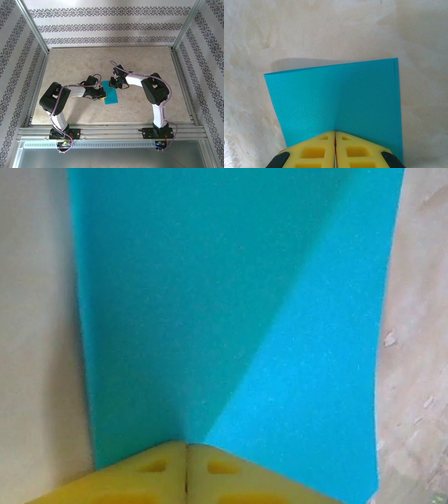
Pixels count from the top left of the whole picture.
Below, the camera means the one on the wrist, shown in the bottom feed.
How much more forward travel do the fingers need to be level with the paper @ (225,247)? 10 mm.
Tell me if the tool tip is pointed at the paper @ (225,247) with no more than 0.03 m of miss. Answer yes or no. No.
